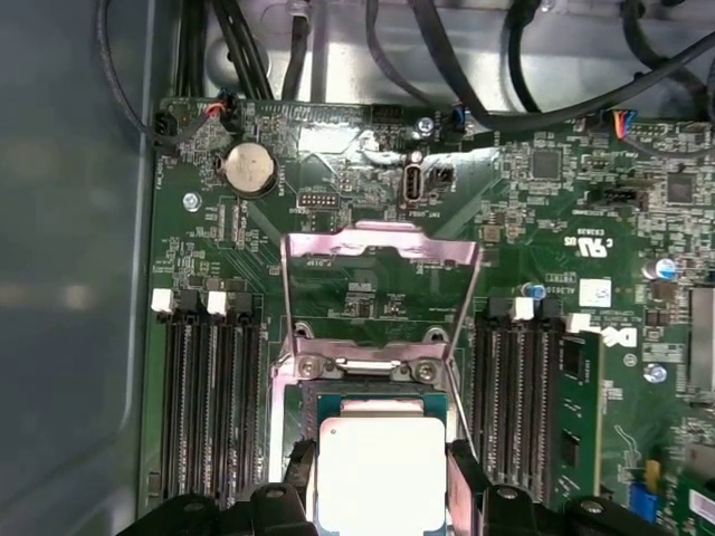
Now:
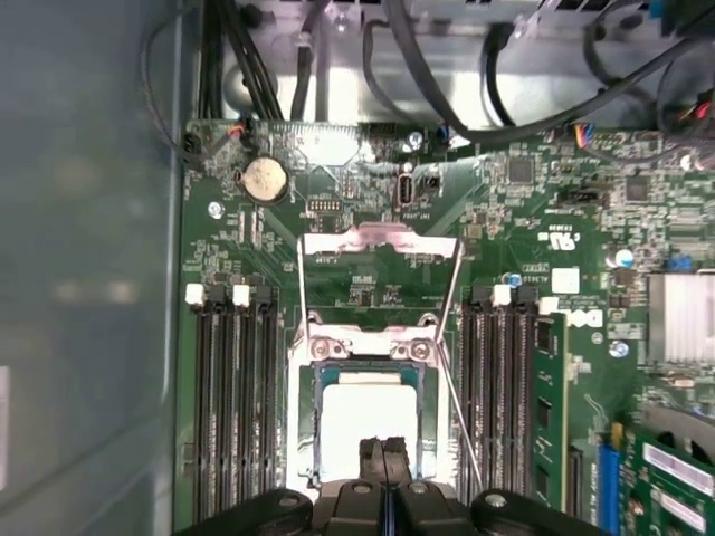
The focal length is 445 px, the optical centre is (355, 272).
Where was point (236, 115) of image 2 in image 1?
[217, 92]
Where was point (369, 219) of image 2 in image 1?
[369, 217]
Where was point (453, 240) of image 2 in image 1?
[470, 244]
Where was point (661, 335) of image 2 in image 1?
[706, 358]
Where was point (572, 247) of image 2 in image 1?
[604, 254]
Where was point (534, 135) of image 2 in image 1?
[563, 123]
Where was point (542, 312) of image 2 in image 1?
[570, 329]
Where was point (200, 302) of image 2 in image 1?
[168, 309]
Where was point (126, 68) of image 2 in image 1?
[77, 25]
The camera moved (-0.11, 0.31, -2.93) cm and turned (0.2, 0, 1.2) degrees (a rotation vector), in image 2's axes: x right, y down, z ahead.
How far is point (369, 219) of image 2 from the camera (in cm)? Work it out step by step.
In image 1: (369, 217)
Lens distortion: small
Without the rotation = (369, 217) rotated by (-0.2, 0, -1.2) degrees = (368, 218)
Shift in x = 368 − 369 = -1 px, too small to triangulate
Depth ≈ 21.2 cm
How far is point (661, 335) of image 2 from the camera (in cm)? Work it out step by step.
In image 1: (706, 358)
Lens distortion: small
Without the rotation = (706, 358) rotated by (-0.2, 0, -1.2) degrees = (708, 352)
Shift in x = 708 − 661 = 47 px
Pixels from centre = 708 − 355 = 353 px
Depth = (focal length × move right − pixels from centre × move ahead) / shift = (445 × (-0.11) − 353 × (-2.93)) / 47 = (-48.95 − (-1034.29)) / 47 = 985.34 / 47 = 21.0 cm
